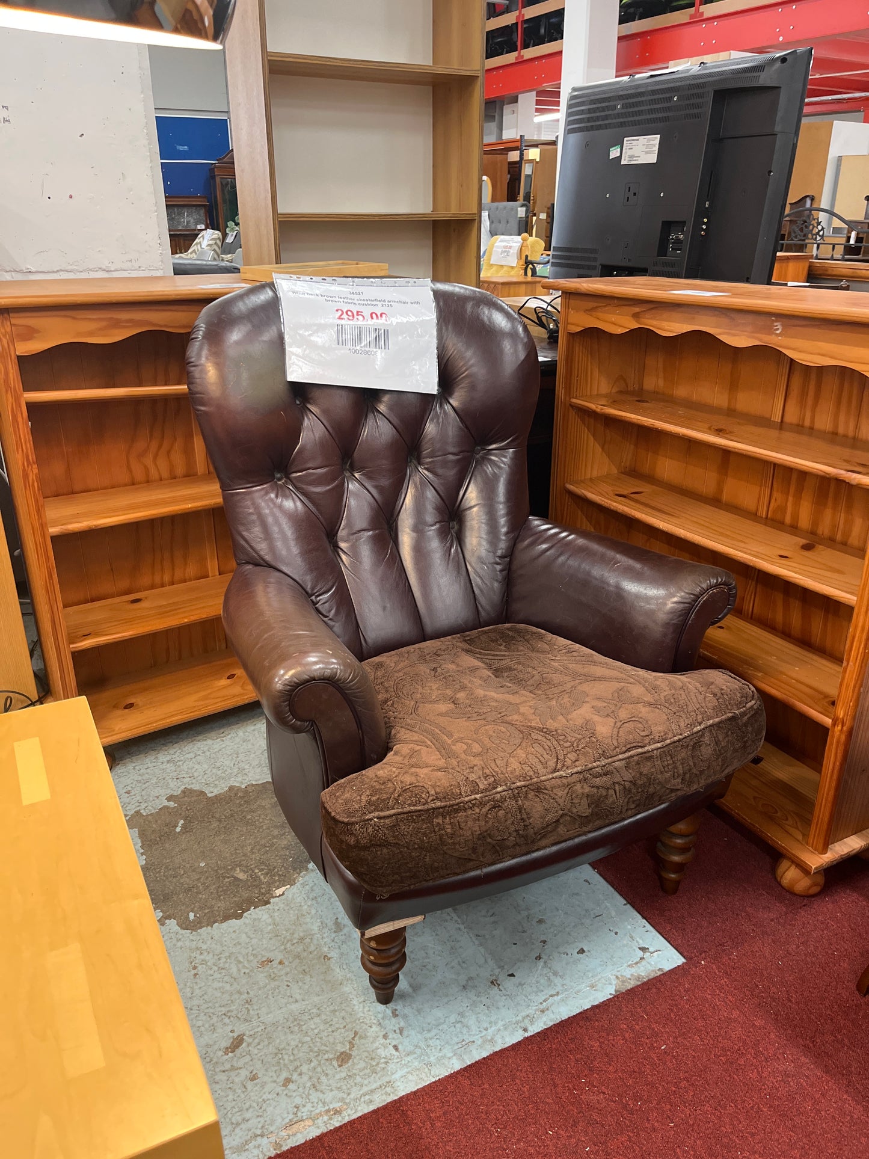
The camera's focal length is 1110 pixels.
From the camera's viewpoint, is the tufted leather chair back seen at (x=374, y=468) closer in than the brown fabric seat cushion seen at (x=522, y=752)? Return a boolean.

false

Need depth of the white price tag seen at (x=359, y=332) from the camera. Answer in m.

approx. 1.97 metres

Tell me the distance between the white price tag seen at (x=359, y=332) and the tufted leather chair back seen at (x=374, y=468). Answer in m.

approx. 0.24 metres

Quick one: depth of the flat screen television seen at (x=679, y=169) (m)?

approx. 2.24 metres

